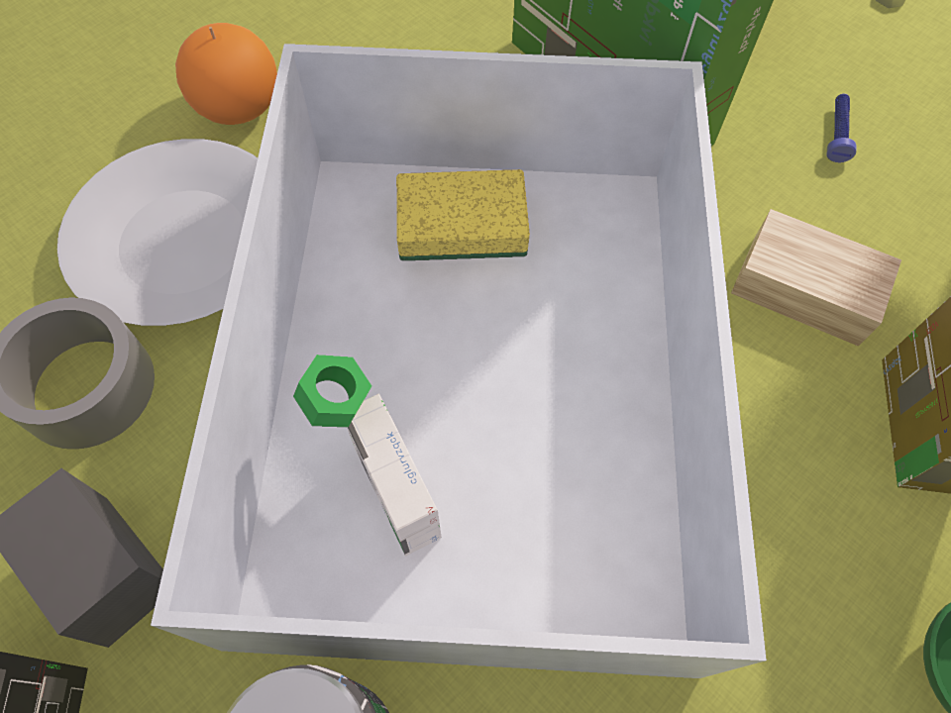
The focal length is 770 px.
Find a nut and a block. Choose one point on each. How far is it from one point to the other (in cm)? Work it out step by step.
Nut: at (340, 374), depth ≈ 47.7 cm
Block: at (79, 560), depth ≈ 44.4 cm
Offset across the image ≈ 17.9 cm
Depth offset = 47.7 − 44.4 = 3.3 cm
Total distance = √(offset across the image² + depth offset²) = √(17.9² + 3.3²) = 18.2 cm
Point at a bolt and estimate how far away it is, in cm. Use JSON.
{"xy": [841, 140], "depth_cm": 64.7}
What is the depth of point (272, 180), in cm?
52.0
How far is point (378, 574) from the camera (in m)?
0.504
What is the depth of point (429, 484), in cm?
53.1
